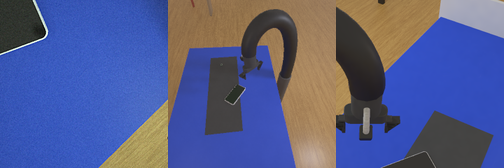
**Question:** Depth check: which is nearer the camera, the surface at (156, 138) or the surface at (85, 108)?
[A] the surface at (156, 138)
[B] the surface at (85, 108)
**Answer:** [B] the surface at (85, 108)

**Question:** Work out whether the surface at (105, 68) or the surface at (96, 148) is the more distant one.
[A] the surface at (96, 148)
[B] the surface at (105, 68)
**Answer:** [A] the surface at (96, 148)

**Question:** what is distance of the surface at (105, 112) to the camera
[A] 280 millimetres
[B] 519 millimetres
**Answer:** [A] 280 millimetres

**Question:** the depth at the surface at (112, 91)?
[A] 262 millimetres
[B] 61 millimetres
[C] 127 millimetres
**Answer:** [A] 262 millimetres

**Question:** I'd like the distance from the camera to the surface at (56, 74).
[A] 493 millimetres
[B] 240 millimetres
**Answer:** [B] 240 millimetres

